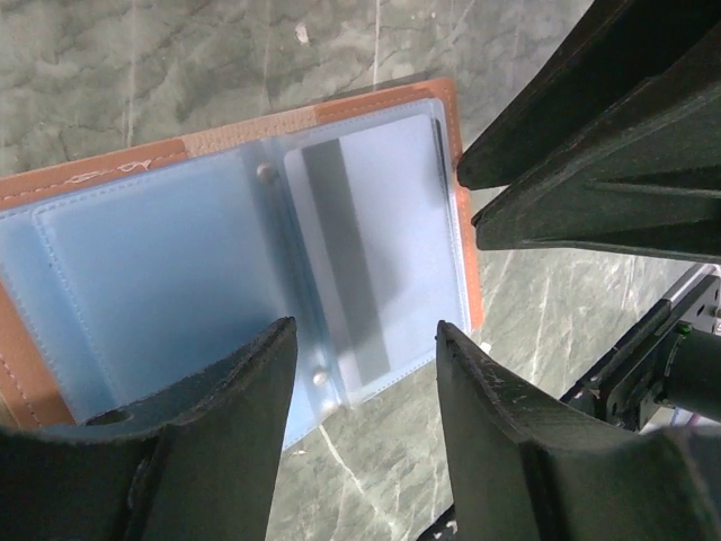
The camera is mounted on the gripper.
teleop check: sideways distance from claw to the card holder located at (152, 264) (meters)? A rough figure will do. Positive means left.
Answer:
0.05
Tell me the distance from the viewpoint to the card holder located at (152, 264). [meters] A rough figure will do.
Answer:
0.12
